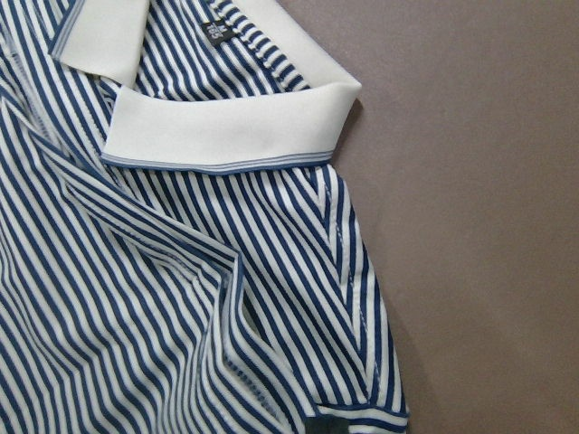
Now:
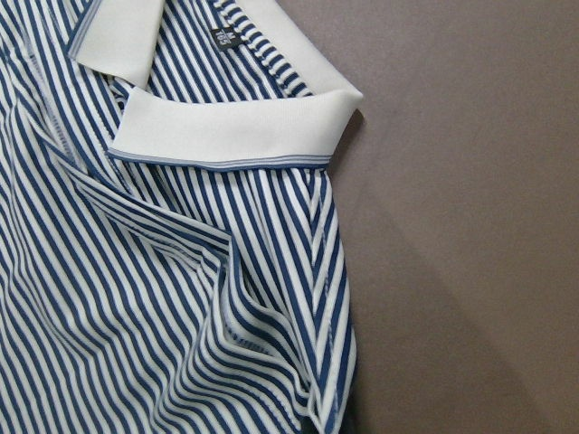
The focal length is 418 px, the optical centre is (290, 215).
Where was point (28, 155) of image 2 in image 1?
[12, 160]
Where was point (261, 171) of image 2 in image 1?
[262, 172]
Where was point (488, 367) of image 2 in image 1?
[516, 377]
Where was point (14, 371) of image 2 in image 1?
out of view
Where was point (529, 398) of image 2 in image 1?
[561, 409]
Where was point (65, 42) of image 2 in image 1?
[50, 39]
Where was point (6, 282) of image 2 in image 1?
out of view
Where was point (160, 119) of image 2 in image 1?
[156, 120]
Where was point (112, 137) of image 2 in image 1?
[104, 139]
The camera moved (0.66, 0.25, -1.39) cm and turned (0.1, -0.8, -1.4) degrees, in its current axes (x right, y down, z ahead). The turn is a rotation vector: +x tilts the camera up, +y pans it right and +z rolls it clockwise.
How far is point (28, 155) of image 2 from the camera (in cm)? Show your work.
In image 1: (12, 160)
Lens distortion: small
With the camera's turn undone = (12, 160) rotated by (-0.1, 0.8, 1.4) degrees = (22, 155)
Shift in x = 22 - 28 = -6 px, too small to triangulate
Depth: about 23.5 cm
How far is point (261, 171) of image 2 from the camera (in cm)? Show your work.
In image 1: (262, 172)
Lens distortion: small
With the camera's turn undone = (262, 172) rotated by (-0.1, 0.8, 1.4) degrees = (269, 172)
Shift in x = 269 - 261 = 8 px, too small to triangulate
Depth: about 21.2 cm
